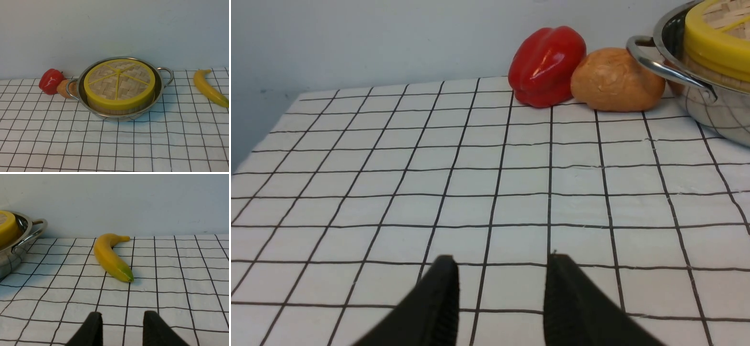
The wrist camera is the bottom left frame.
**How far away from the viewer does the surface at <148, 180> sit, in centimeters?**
49.4 centimeters

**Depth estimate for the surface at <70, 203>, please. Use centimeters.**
54.2 centimeters

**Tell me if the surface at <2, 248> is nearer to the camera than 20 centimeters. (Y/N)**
N

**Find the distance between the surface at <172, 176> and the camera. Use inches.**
19.1 inches

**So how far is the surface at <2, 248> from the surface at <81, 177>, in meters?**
0.216 meters

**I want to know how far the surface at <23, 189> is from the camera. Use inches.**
21.1 inches

